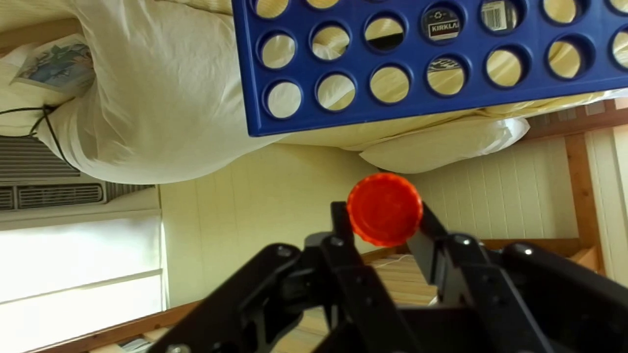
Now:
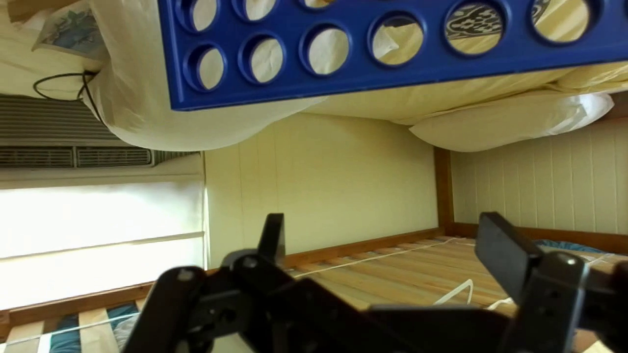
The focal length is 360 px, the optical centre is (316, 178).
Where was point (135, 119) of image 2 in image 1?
[122, 152]
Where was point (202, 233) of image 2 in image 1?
[160, 271]
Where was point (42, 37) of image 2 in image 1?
[21, 72]
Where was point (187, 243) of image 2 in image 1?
[145, 282]
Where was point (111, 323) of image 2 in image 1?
out of view
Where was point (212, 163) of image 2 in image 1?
[168, 196]
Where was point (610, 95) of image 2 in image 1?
[526, 119]
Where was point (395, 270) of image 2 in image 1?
hidden
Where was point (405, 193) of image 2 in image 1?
hidden
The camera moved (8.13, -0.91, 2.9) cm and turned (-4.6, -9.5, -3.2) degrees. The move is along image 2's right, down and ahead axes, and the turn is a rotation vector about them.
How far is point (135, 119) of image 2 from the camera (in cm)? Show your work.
Match in image 1: (122, 152)
Lens distortion: small
Without the rotation = (122, 152) rotated by (4.6, 9.5, 3.2) degrees = (194, 117)
Shift in x = 194 − 135 = 59 px
Pixels from centre = 194 − 316 = -122 px
Depth = (focal length × move right − pixels from centre × move ahead) / shift = (360 × 8.13 − (-122) × 2.9) / 59 = (2926.8 − (-353.8)) / 59 = 3280.6 / 59 = 55.6 cm
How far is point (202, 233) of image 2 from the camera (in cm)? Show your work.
Match in image 1: (160, 271)
Lens distortion: small
Without the rotation = (160, 271) rotated by (4.6, 9.5, 3.2) degrees = (225, 230)
Shift in x = 225 − 202 = 23 px
Pixels from centre = 225 − 316 = -91 px
Depth = (focal length × move right − pixels from centre × move ahead) / shift = (360 × 8.13 − (-91) × 2.9) / 23 = (2926.8 − (-263.9)) / 23 = 3190.7 / 23 = 138.7 cm
